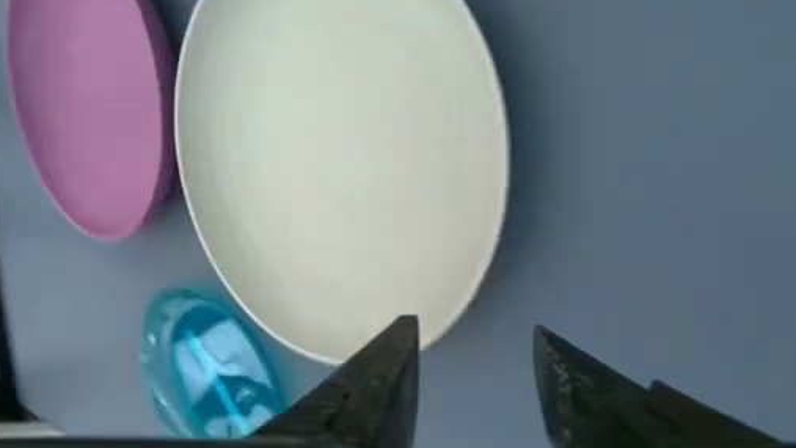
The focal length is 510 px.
To aim straight at the large pink plate at x=88, y=52, how far up or down in the tool frame should the gripper travel?
up: 2.3 in
To center the white plate at x=343, y=132 on the gripper's axis, what sideways and vertical motion is required?
left: 1.9 in, then up: 0.8 in
Give me the side offset to the large pink plate at x=88, y=52, measured from the fingertips.
left: 9.4 in
How far in the gripper's pointing direction does the white plate at x=343, y=132 lie beyond the fingertips?
about 6.1 in
